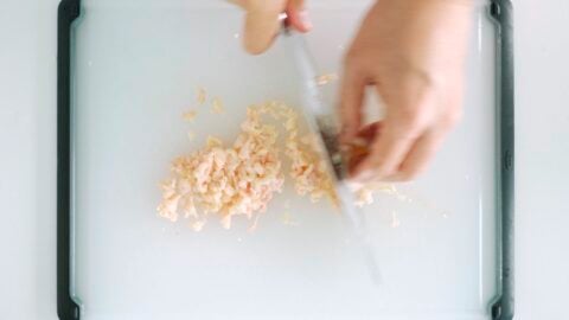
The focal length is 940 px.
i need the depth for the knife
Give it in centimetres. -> 69
